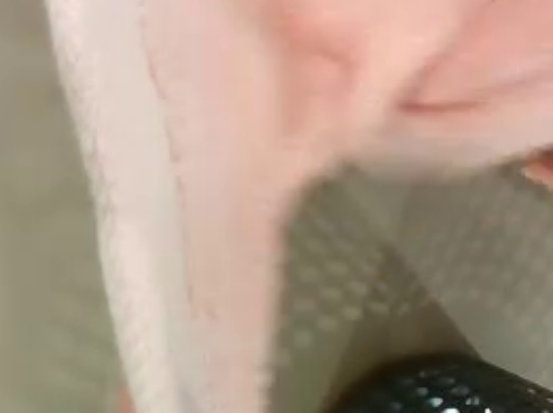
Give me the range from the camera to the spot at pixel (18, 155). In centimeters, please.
roughly 44.0 centimeters
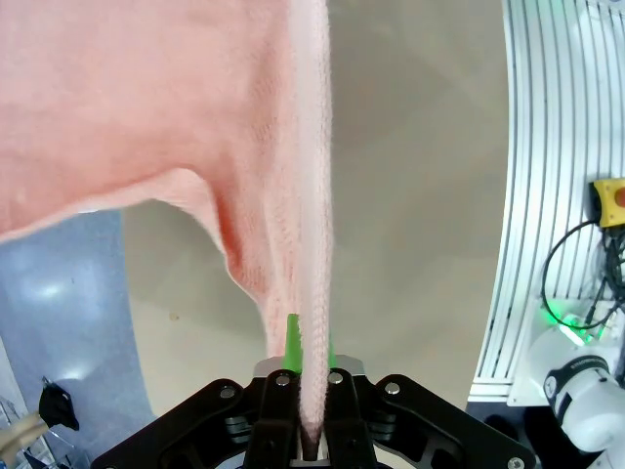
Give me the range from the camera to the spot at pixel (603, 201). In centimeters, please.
roughly 45.4 centimeters
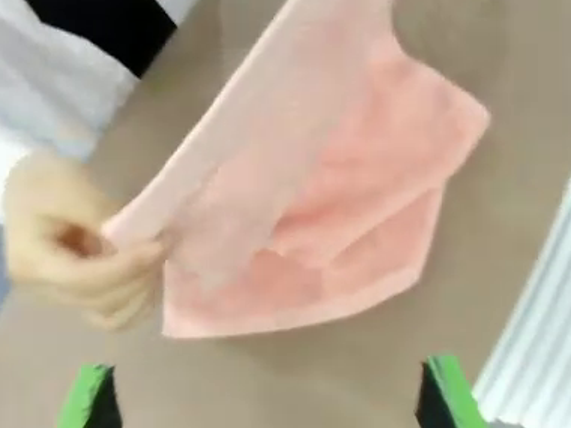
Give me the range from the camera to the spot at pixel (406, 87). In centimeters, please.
roughly 62.4 centimeters
